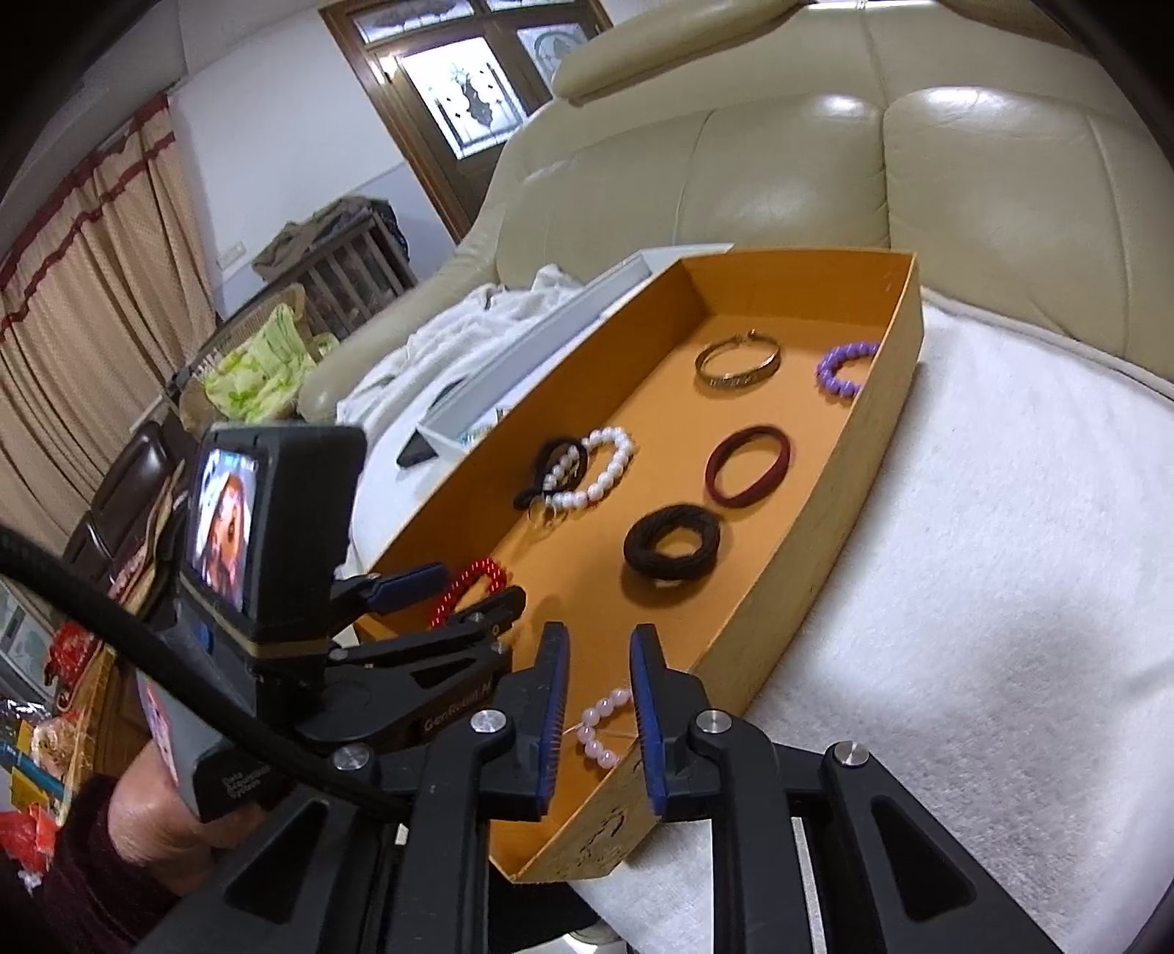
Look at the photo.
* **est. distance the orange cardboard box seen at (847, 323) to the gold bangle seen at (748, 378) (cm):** 10.0
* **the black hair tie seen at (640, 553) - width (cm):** 4.7
